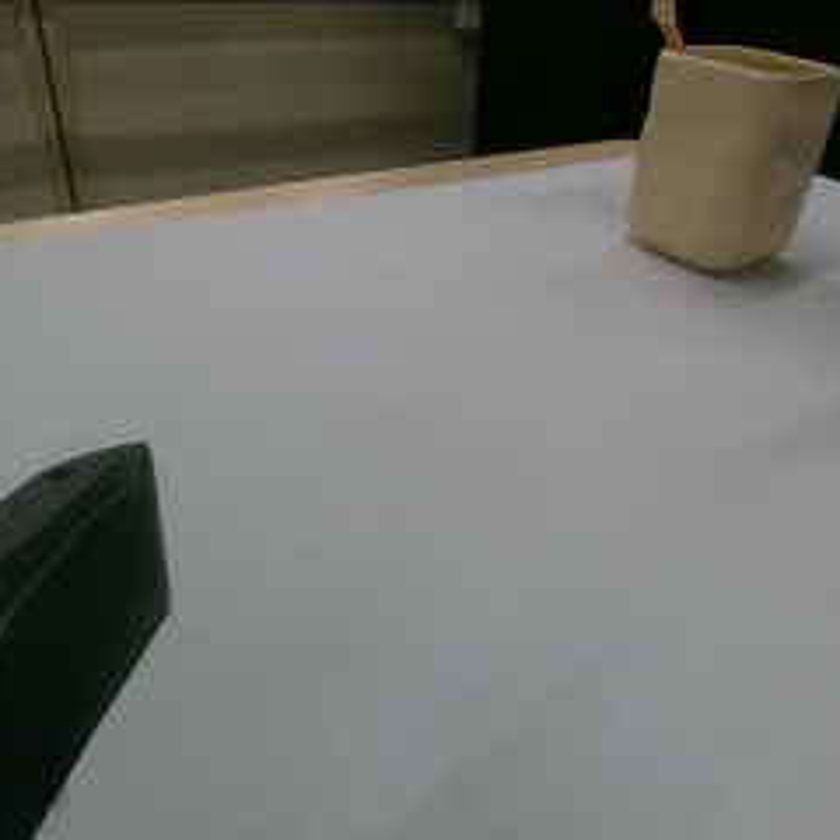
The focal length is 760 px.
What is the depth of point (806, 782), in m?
0.183
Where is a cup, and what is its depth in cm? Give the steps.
Position in the image: (729, 159)
Endpoints: (643, 140), (810, 178)
Apparent size = √((810 - 643)² + (178 - 140)²) = 171 px
True size ≈ 9.6 cm
Depth = focal length × true size / apparent size = 760 × 9.6 / 171 = 42.7 cm
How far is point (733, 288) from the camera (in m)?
0.430
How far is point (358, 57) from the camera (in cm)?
163.8
